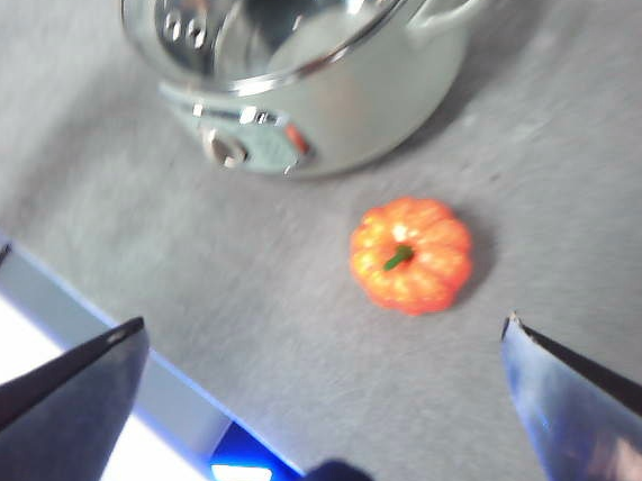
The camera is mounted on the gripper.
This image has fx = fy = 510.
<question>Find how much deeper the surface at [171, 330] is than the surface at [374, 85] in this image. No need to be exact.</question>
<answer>10 cm</answer>
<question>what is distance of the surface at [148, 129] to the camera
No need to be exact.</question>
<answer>52 cm</answer>
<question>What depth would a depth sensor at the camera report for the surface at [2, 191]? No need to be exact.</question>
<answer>56 cm</answer>
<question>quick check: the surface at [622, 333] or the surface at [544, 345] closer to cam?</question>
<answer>the surface at [544, 345]</answer>
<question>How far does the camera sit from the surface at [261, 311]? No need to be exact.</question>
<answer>41 cm</answer>
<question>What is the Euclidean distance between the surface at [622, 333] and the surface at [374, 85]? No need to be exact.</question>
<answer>22 cm</answer>
